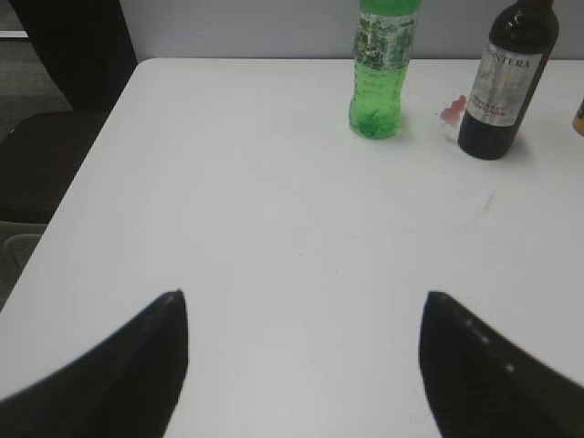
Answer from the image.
how far from the bottle at column 524, row 32 are the gripper tips right now
(Unit: inches) Leave out the unit.
Answer:
15.3
